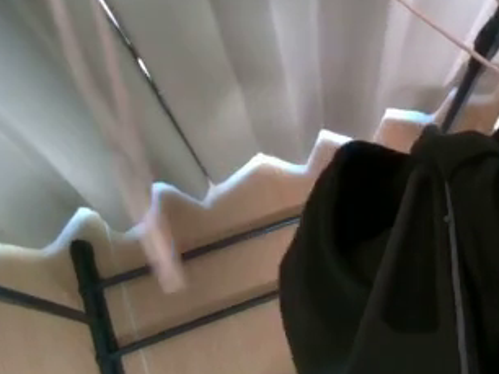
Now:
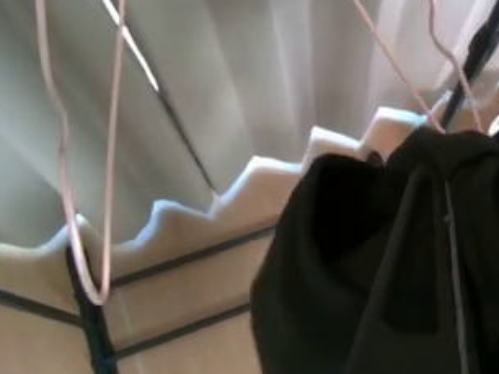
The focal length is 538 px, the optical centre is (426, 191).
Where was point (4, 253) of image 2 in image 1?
[9, 254]
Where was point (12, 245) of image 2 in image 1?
[17, 246]
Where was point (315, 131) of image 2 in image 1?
[323, 133]
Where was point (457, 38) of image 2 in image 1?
[469, 31]
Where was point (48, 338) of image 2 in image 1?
[52, 334]
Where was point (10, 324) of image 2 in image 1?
[15, 319]
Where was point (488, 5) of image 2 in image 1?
out of view
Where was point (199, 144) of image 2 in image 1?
[202, 140]
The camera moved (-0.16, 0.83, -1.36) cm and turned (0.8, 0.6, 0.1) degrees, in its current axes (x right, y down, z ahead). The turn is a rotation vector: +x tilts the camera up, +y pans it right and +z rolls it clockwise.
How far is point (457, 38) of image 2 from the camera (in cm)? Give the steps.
Same point in image 1: (469, 31)
Lens distortion: small
Without the rotation = (469, 31) rotated by (-0.8, -0.6, -0.1) degrees = (463, 39)
Parallax in x = 463 - 457 = 6 px, too small to triangulate
Estimated depth ≈ 122.5 cm
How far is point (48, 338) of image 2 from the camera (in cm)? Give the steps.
Same point in image 1: (52, 334)
Lens distortion: small
Without the rotation = (52, 334) rotated by (-0.8, -0.6, -0.1) degrees = (42, 344)
Parallax in x = 42 - 48 = -6 px, too small to triangulate
Estimated depth ≈ 120.3 cm
